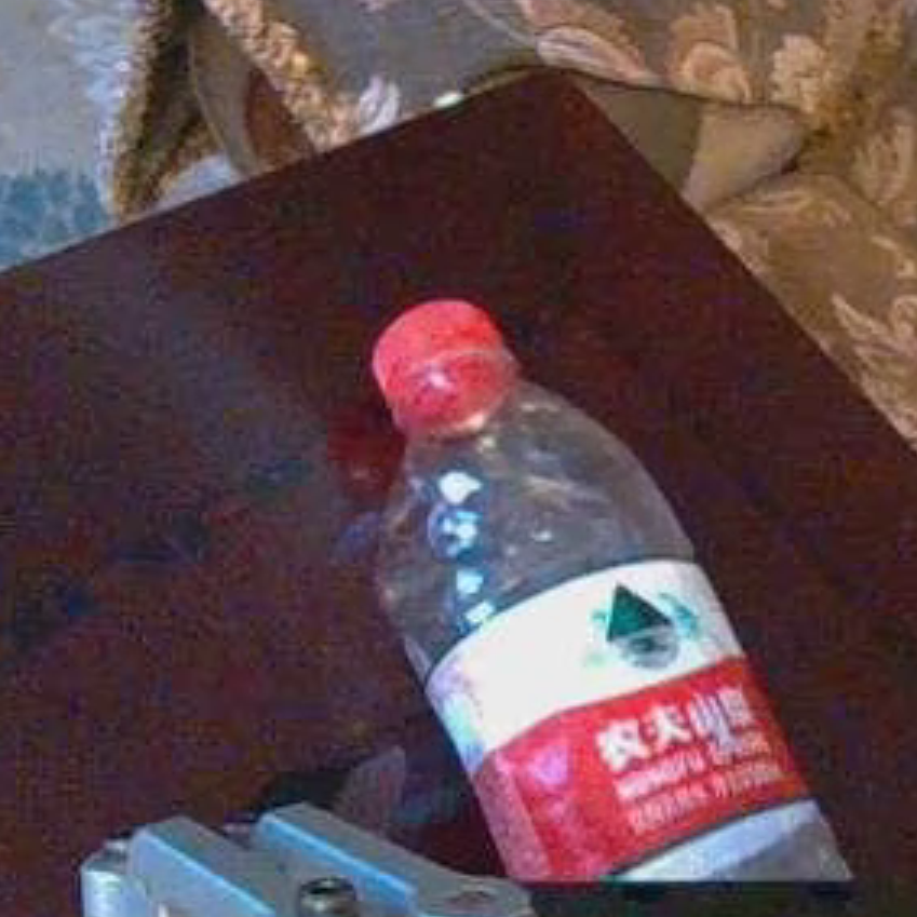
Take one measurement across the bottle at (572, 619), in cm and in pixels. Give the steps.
Actual size ≈ 6.2 cm
Edge pixels: (428, 689), (694, 561)
Size in the image = sqrt((694 - 428)^2 + (689 - 561)^2) = 295 px
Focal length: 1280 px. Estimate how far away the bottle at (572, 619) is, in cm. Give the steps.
Distance from the camera = focal length * actual size / size in the image = 1280 * 6.2 / 295 = 26.9 cm
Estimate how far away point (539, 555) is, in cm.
26.5
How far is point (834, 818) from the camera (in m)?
0.331
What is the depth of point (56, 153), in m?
1.371
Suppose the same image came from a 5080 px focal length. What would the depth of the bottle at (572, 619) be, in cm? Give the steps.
Distance from the camera = focal length * actual size / size in the image = 5080 * 6.2 / 295 = 106.8 cm
